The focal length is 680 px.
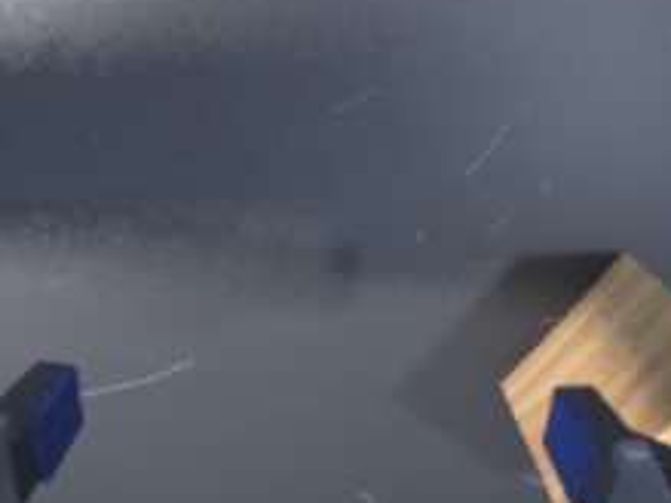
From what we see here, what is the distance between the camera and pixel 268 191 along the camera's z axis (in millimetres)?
213

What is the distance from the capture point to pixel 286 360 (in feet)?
0.766

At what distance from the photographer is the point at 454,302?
227 millimetres

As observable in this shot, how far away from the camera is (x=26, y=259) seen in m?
0.219

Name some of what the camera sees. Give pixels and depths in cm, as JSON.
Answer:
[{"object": "block", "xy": [657, 384], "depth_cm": 17.1}]

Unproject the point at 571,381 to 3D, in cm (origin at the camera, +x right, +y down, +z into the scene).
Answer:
(7.5, 4.2, 20.5)

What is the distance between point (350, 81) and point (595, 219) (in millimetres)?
95

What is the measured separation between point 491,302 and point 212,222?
9.7cm

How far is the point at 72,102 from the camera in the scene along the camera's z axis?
20.1 centimetres

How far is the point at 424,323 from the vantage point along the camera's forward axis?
230mm

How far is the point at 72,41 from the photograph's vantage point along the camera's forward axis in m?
0.194

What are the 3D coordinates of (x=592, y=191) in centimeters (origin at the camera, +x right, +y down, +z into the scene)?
(8.6, -1.9, 21.5)

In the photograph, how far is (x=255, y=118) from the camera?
8.05 inches
